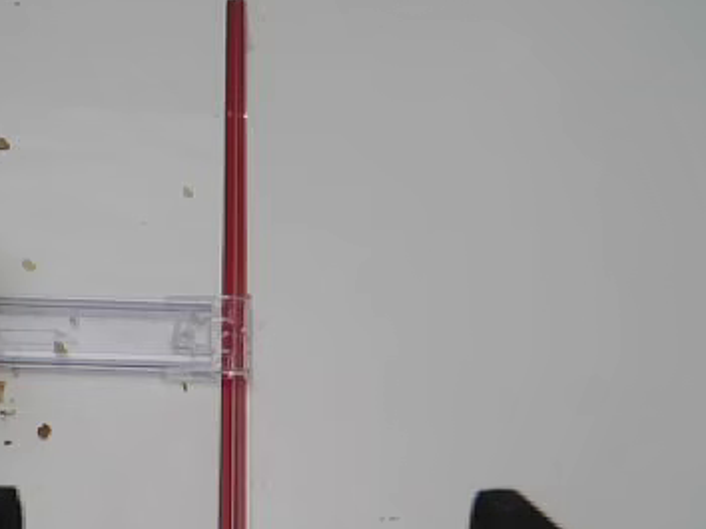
- Point (x=469, y=388) or point (x=613, y=8), farther from camera?
- Point (x=613, y=8)
- Distance from camera: which is greater, point (x=417, y=42) or point (x=591, y=452)?
- Point (x=417, y=42)
- Is point (x=605, y=332) set back farther from the camera than point (x=74, y=0)? (Y/N)
- N
- How far back from the lens is point (x=26, y=322)? A rough figure will do.
- Roughly 39 cm
- Estimate the real-world distance between point (x=74, y=0) and point (x=613, y=8). A rough figure will do.
- Roughly 31 cm
- How much is the distance from point (x=469, y=388) to point (x=605, y=332)? A rough figure will do.
- Roughly 7 cm
- Determine the distance from point (x=26, y=322) to point (x=417, y=42). A rough figure will do.
- Roughly 27 cm
